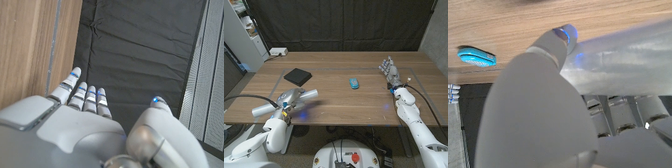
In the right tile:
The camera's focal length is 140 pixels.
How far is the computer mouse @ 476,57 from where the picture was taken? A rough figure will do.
The z-distance from the camera to the computer mouse @ 476,57 is 36 cm.

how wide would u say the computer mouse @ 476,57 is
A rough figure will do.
Measured across, the computer mouse @ 476,57 comes to 4 cm.

